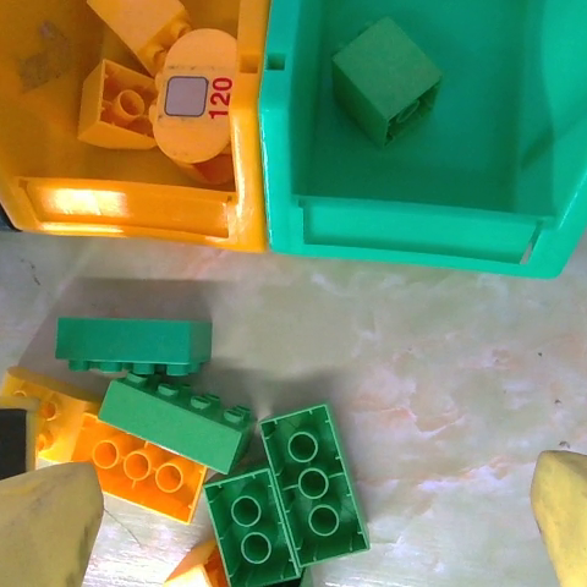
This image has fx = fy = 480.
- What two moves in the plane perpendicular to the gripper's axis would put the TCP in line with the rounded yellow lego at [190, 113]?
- 5.4 cm to the left; 5.7 cm up
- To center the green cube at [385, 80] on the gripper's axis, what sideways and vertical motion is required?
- 3.2 cm to the right; 7.0 cm up
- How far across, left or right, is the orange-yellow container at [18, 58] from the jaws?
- 12.4 cm to the left
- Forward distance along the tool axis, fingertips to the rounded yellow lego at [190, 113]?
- ~15.7 cm
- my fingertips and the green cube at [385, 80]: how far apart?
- ~17.1 cm
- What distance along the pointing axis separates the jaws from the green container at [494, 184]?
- ~15.7 cm
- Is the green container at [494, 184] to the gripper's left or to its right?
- right
